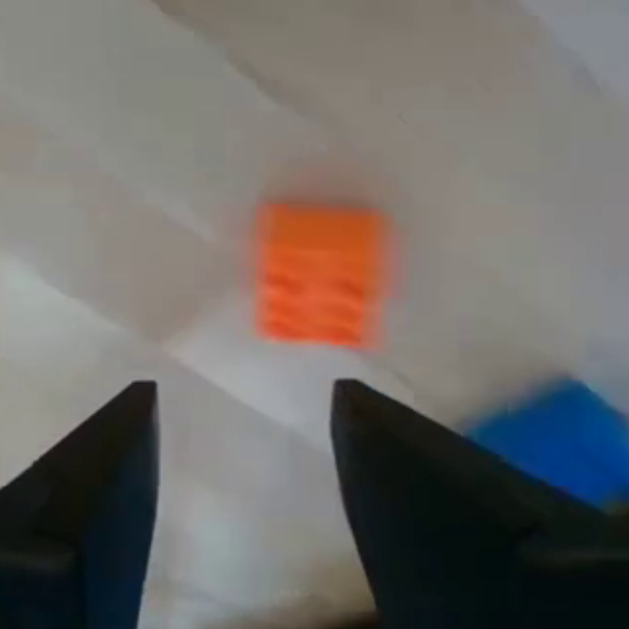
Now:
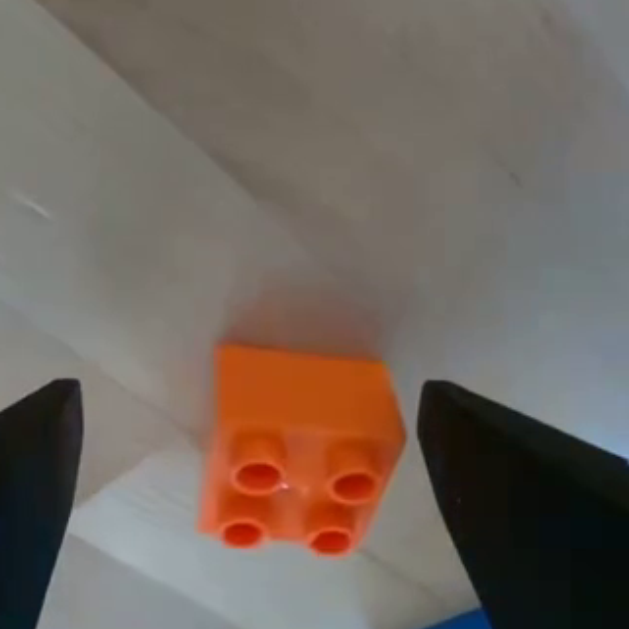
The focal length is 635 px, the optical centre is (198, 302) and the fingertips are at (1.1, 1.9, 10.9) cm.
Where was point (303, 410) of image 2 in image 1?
[321, 245]
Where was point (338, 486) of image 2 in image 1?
[345, 295]
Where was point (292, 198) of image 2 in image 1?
[306, 100]
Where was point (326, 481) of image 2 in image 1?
[338, 292]
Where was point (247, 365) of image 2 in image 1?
[282, 218]
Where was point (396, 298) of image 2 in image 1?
[377, 160]
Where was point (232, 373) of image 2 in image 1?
[272, 224]
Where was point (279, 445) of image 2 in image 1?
[305, 269]
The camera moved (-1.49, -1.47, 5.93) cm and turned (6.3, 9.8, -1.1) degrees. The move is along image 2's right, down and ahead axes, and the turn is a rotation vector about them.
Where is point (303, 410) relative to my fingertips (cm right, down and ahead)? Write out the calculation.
In image 1: (321, 245)
Lens distortion: small
With the camera's turn undone = (321, 245) rotated by (-6.3, -9.8, 1.1) degrees = (211, 317)
Shift in y = 317 − 410 = -93 px
Pixels from centre = 317 − 302 = 15 px
Depth = (focal length × move down − pixels from centre × move ahead) ÷ shift = (635 × (-1.47) − 15 × 5.93) ÷ (-93) = (-933.45 − 88.95) ÷ (-93) = -1022.4 ÷ (-93) = 11.0 cm
Right of the camera = (x − centre x) × depth ÷ focal length = (303 − 198) × 11.0 ÷ 635 = 1.8 cm
Down from the camera = (y − centre y) × depth ÷ focal length = (410 − 302) × 11.0 ÷ 635 = 1.9 cm
From the fingertips = (right, down, depth) − fingertips = (1.8, 1.9, 11.0) − (1.1, 1.9, 10.9) = (0.7, 0.0, 0.1) cm
If I closed now, would that point be between the fingertips? yes
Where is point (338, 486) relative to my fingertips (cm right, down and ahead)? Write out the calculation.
In image 1: (345, 295)
Lens distortion: small
With the camera's turn undone = (345, 295) rotated by (-6.3, -9.8, 1.1) degrees = (234, 366)
Shift in y = 366 − 486 = -120 px
Pixels from centre = 366 − 302 = 64 px
Depth = (focal length × move down − pixels from centre × move ahead) ÷ shift = (635 × (-1.47) − 64 × 5.93) ÷ (-120) = (-933.45 − 379.52) ÷ (-120) = -1312.97 ÷ (-120) = 10.9 cm
Right of the camera = (x − centre x) × depth ÷ focal length = (338 − 198) × 10.9 ÷ 635 = 2.4 cm
Down from the camera = (y − centre y) × depth ÷ focal length = (486 − 302) × 10.9 ÷ 635 = 3.2 cm
From the fingertips = (right, down, depth) − fingertips = (2.4, 3.2, 10.9) − (1.1, 1.9, 10.9) = (1.3, 1.3, 0.0) cm
If I closed now, would that point be between the fingertips? maybe
